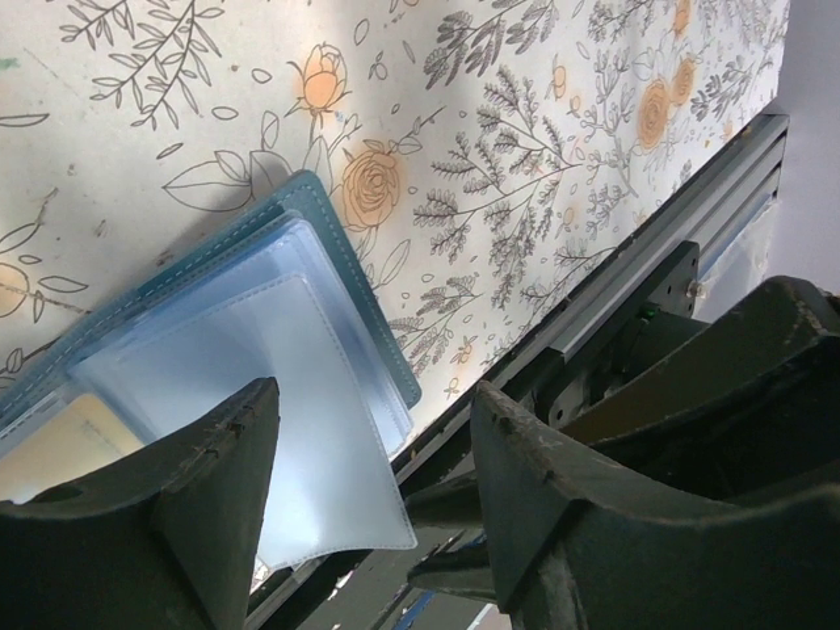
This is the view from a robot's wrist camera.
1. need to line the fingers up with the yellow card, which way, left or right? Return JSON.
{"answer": "left"}
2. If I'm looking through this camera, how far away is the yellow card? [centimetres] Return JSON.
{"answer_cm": 13.5}
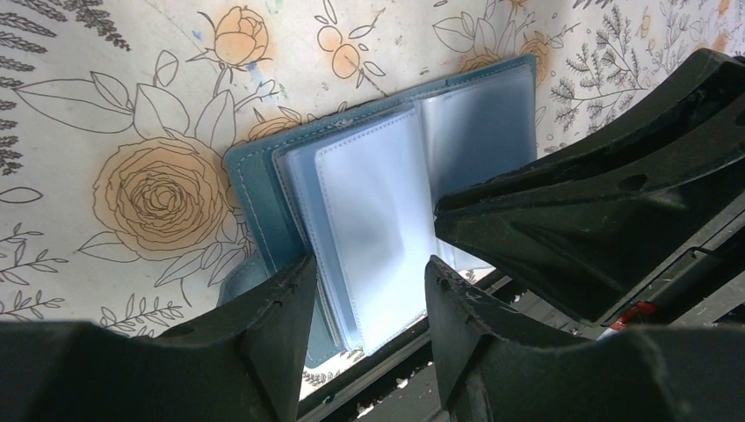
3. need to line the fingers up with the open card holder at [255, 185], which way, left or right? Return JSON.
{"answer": "left"}
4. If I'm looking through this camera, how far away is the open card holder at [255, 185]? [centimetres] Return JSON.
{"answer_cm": 13.4}
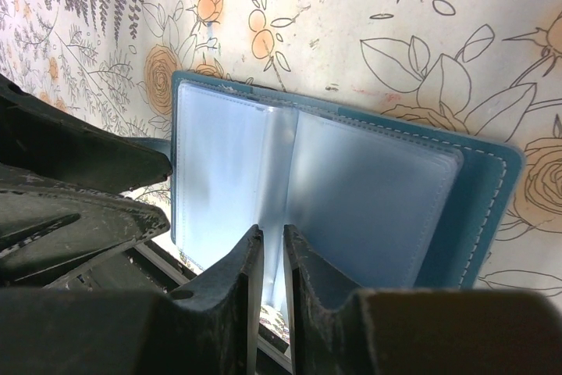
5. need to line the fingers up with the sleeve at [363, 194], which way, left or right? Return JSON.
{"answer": "right"}
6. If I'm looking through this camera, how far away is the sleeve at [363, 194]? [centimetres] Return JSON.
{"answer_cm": 11.9}
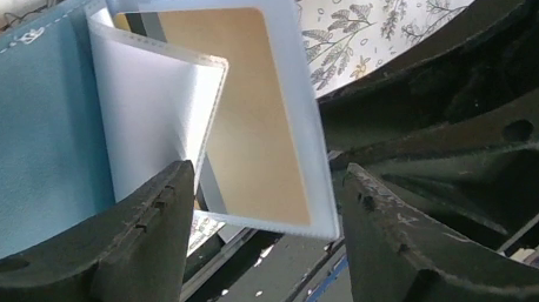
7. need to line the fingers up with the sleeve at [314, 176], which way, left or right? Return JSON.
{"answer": "right"}
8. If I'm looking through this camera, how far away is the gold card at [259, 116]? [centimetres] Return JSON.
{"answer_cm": 15.5}
